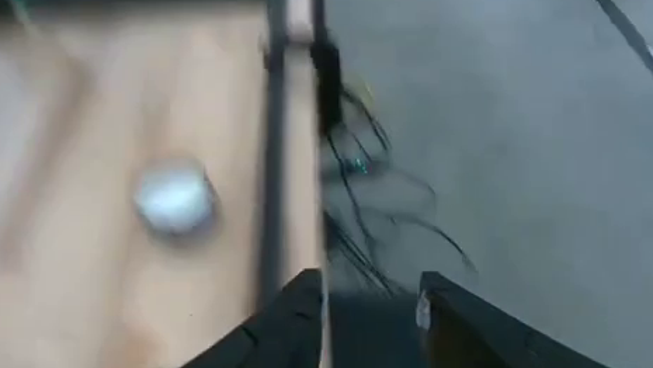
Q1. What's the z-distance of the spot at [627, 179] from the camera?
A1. roughly 1543 millimetres

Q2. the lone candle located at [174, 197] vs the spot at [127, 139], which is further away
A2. the spot at [127, 139]

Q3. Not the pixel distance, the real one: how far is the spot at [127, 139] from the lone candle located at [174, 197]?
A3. roughly 129 millimetres

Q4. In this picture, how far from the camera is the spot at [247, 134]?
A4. roughly 440 millimetres

